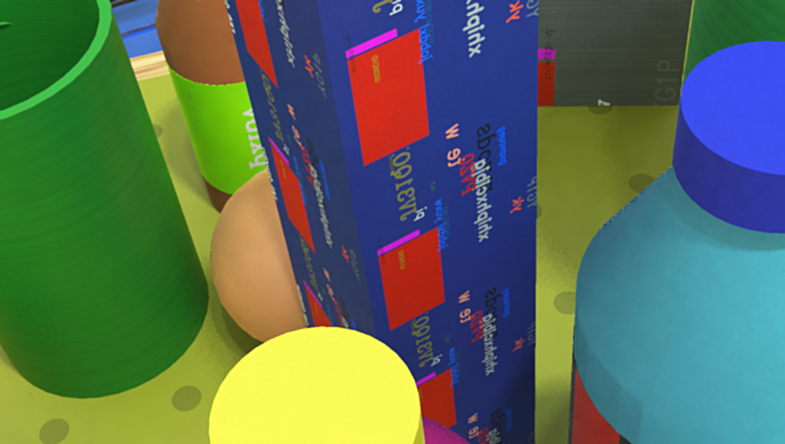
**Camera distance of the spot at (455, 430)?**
28.2 centimeters

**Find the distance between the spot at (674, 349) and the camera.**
19.0 centimeters

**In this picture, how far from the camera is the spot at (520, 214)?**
23.6 centimeters

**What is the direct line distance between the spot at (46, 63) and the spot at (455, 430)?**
15.8 centimeters

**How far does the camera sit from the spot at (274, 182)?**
25.8 centimeters

